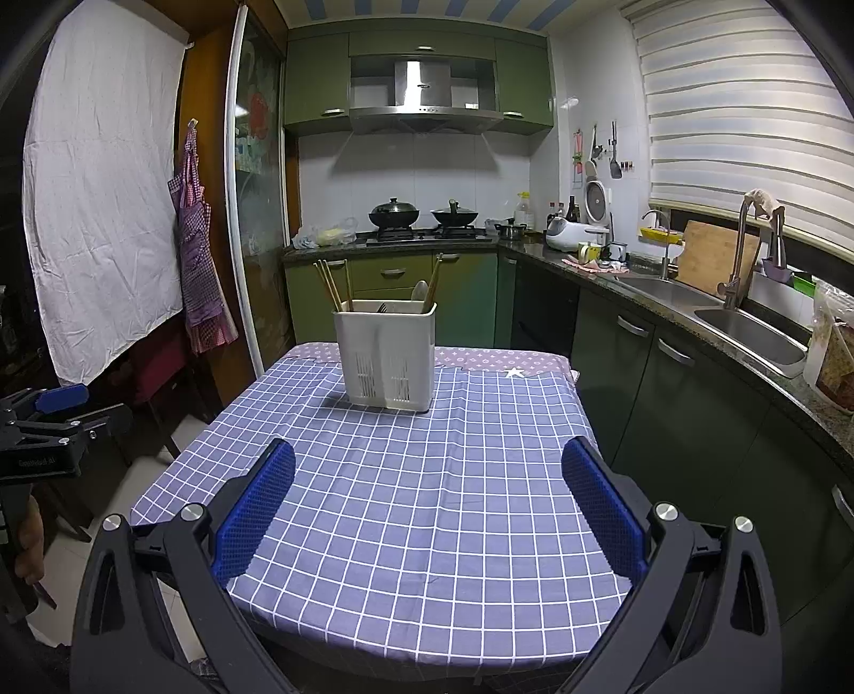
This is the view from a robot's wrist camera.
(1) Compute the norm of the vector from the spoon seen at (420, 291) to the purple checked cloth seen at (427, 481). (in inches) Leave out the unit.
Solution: 10.5
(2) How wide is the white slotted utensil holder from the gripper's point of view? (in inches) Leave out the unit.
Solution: 5.5
